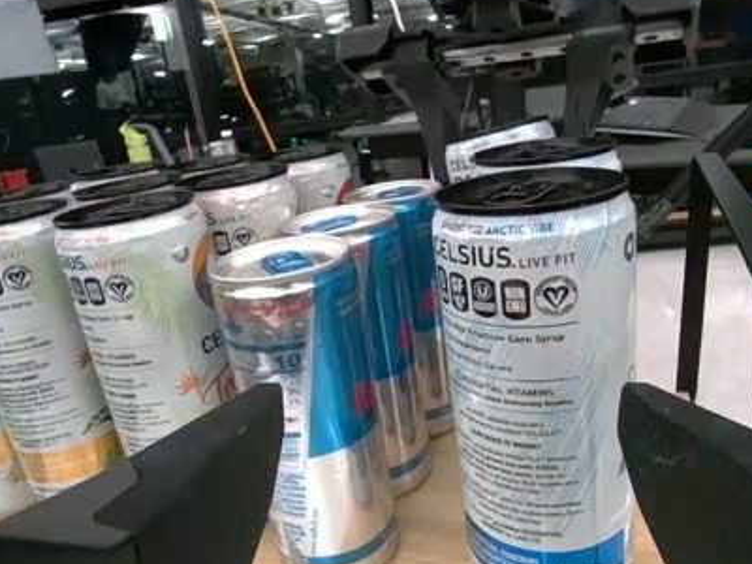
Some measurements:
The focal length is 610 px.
I need to center on the silver can seen at (x=361, y=222). Shift left or right?
Left!

Does the TCP fall short of the silver can seen at (x=361, y=222) after 10 cm along its heading? Return a boolean.
True

